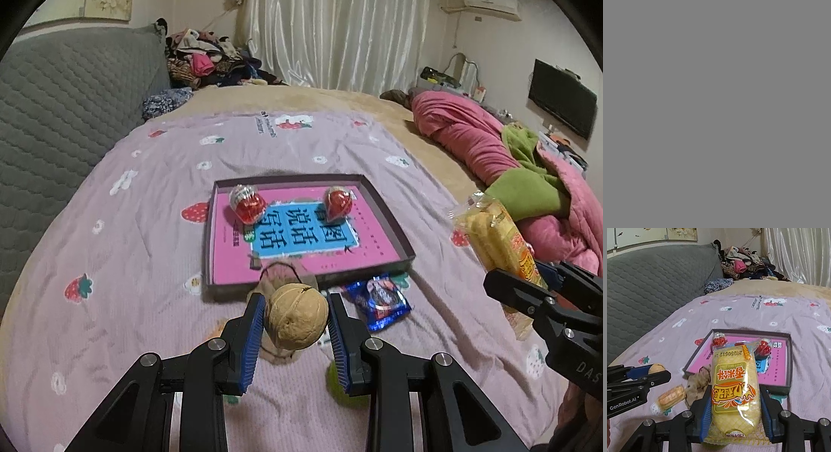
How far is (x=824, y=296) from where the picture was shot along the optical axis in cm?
83.1

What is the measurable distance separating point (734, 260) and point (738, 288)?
796 millimetres

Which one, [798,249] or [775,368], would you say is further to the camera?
[798,249]

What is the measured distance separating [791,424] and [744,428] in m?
0.03

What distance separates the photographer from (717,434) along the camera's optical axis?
85 millimetres

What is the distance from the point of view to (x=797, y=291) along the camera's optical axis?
0.95 metres

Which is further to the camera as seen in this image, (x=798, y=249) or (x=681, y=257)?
(x=798, y=249)

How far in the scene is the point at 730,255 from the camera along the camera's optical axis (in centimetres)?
171.7

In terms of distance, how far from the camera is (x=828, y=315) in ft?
1.71

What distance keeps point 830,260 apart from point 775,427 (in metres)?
2.90

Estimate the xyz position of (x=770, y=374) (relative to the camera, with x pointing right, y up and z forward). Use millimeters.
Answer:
(139, -93, 336)

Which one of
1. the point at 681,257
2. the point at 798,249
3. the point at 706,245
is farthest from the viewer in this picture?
the point at 798,249

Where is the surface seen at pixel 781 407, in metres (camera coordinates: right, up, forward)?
(0.041, -0.045, 0.073)

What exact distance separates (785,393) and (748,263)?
1.88 metres

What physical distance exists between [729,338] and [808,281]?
2.35m

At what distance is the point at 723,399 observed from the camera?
0.09 m

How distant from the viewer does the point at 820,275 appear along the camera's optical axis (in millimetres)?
1741

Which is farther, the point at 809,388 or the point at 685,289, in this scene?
the point at 685,289

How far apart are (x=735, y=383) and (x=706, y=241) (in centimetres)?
220.9

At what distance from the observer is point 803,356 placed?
0.36m

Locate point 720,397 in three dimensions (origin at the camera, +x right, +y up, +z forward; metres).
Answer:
(0.001, -0.043, 0.093)

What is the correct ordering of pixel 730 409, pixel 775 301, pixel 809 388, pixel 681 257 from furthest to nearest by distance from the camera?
pixel 681 257 > pixel 775 301 > pixel 809 388 > pixel 730 409

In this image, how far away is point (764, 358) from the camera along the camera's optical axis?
0.39 m
